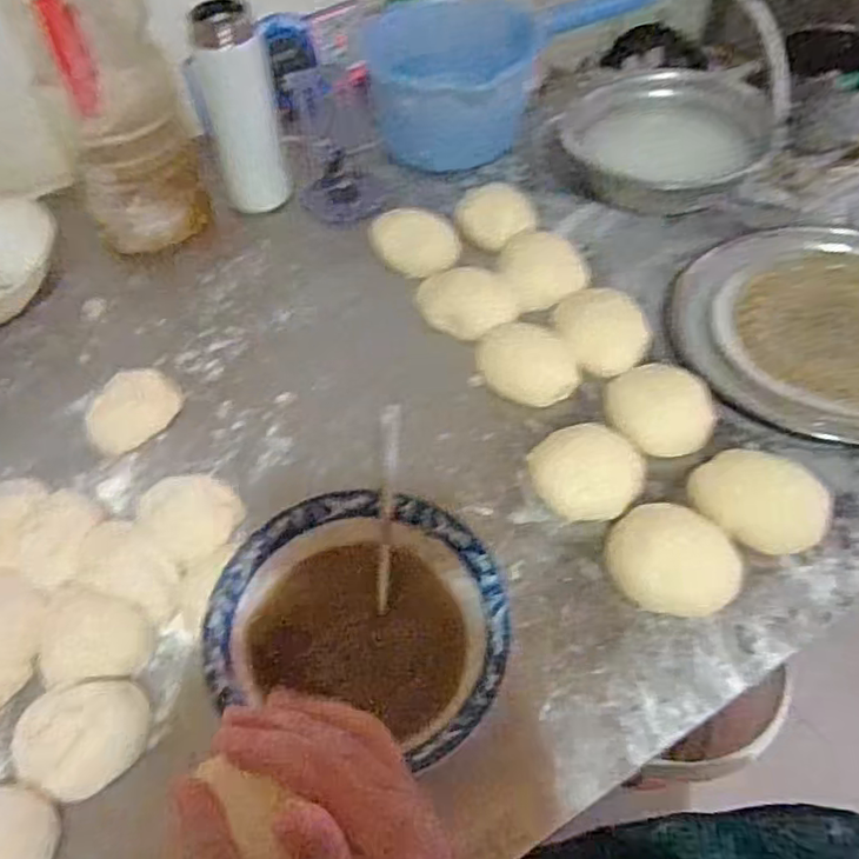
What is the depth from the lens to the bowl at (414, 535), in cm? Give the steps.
Opposite edges: (200, 630), (511, 630)
Real size parallel to the image plane ≈ 18.8 cm
Size in pixels = 511 - 200 = 311 px
Focal length ≈ 710 px
Distance from the camera = focal length · real size / size in pixels = 710 · 18.8 / 311 = 42.9 cm
